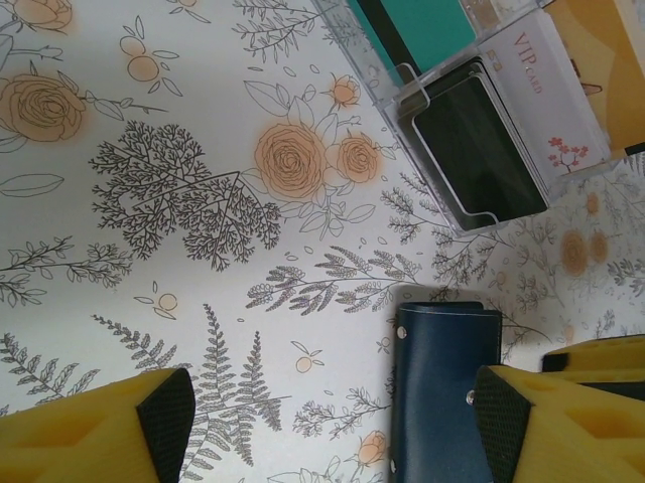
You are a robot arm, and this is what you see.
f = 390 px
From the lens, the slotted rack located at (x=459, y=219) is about 0.250 meters away.
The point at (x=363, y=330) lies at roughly 0.217 meters from the camera.
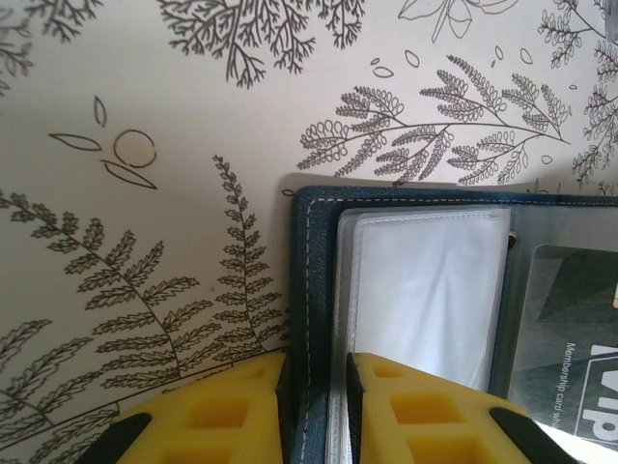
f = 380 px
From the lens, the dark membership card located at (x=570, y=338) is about 0.110 meters away.
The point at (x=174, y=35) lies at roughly 0.071 meters from the camera.
